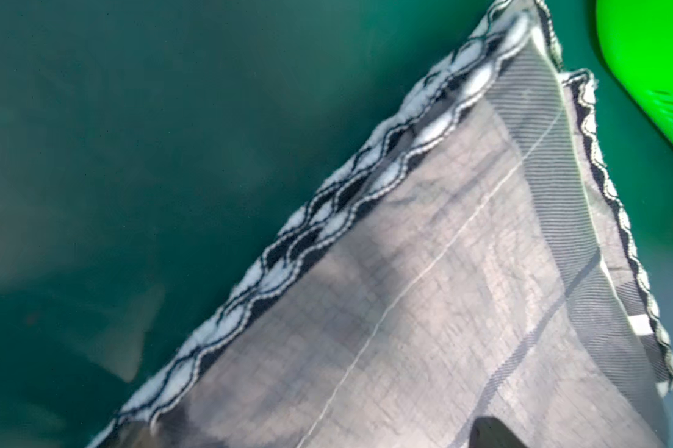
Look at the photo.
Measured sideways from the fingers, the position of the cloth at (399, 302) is 2.4 centimeters right.
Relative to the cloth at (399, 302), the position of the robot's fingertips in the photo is lower.
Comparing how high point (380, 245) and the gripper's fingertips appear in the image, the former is higher.
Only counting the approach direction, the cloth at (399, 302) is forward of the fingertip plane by 2.5 centimeters.
